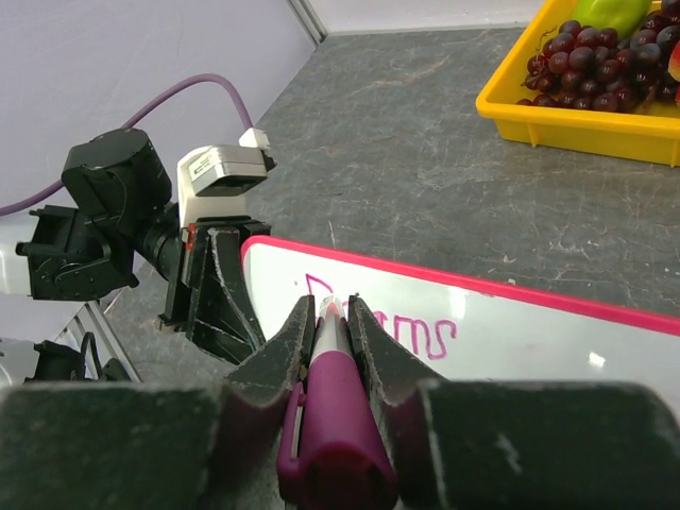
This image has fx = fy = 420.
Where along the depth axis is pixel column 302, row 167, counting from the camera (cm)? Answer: 65.9 cm
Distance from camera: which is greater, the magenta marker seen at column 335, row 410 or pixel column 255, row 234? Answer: pixel column 255, row 234
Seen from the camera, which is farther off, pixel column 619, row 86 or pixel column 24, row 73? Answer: pixel column 24, row 73
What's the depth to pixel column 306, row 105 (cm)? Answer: 75.3 cm
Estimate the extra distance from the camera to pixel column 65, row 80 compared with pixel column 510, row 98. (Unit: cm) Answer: 19.7 cm
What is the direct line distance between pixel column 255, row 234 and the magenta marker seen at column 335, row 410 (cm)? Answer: 26.4 cm
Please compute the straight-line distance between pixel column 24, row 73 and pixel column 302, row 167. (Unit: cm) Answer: 44.3 cm
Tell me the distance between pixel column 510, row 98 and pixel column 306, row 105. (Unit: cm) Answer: 39.5 cm
